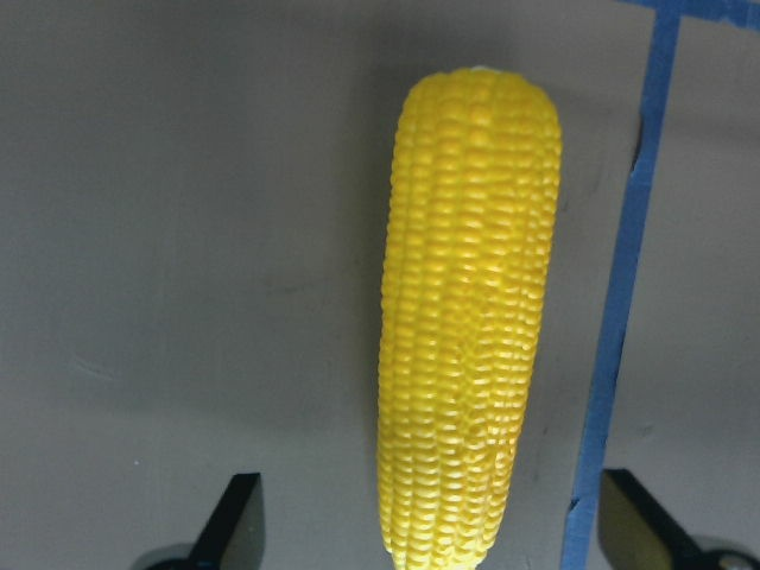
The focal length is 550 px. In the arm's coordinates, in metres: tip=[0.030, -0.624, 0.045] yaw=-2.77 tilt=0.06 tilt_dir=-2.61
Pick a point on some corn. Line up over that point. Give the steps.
Corn: pixel (476, 153)
Spot straight below the gripper: (425, 482)
Error right in the image ~ 0.014 m
Error up in the image ~ 0.094 m
Image right, in the arm's axes = (cos(yaw), sin(yaw)) = (cos(-2.77), sin(-2.77)) = (-0.932, -0.363)
Image up, in the arm's axes = (-sin(yaw), cos(yaw)) = (0.363, -0.932)
Move = error right * image right + error up * image up = 0.014 * (-0.932, -0.363) + 0.094 * (0.363, -0.932) = (0.021, -0.093) m
Goal = tip + move = (0.030, -0.624) + (0.021, -0.093) = (0.051, -0.717) m
Distance to move = sqrt(0.021**2 + (-0.093)**2) = 0.095 m
Lined up to begin with (within 0.02 m)? 0.095 >= 0.02, so no
